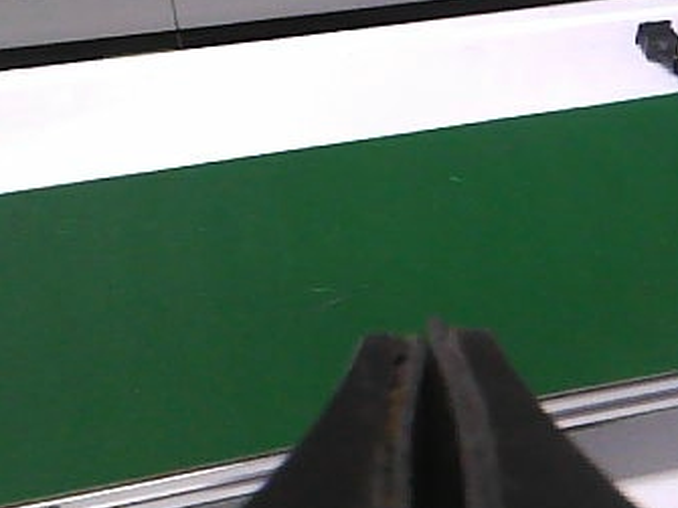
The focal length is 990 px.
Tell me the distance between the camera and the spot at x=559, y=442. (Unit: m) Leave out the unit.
0.090
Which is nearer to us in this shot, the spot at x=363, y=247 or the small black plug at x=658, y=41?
spot at x=363, y=247
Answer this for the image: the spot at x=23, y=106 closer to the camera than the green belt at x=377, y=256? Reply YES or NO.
NO.
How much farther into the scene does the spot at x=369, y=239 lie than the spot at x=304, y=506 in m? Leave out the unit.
0.332
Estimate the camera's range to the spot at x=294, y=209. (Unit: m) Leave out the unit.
0.426
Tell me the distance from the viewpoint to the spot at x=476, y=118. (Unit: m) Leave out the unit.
0.564
